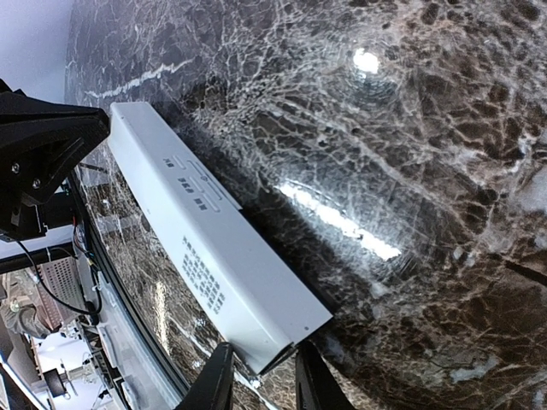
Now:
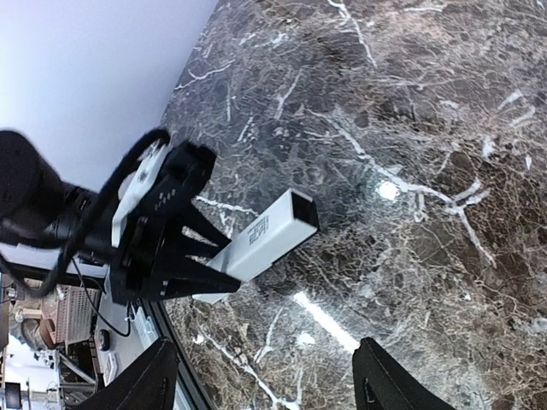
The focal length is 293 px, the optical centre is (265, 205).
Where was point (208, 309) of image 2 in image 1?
[154, 271]
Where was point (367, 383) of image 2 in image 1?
on the gripper
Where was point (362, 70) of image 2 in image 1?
out of view
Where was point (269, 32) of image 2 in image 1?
out of view
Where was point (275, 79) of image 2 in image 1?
out of view
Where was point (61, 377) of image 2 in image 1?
[92, 344]
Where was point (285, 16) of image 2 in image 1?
out of view
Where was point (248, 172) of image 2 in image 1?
[148, 9]
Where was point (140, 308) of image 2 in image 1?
[100, 273]
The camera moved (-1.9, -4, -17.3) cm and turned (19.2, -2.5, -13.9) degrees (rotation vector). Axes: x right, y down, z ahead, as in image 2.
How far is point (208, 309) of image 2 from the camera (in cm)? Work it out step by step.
In image 1: (154, 271)
Lens distortion: too large to triangulate
Depth ≈ 35.7 cm
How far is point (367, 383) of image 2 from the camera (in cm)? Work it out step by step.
In image 1: it moves with the camera, so can't triangulate
Depth ≈ 8.0 cm
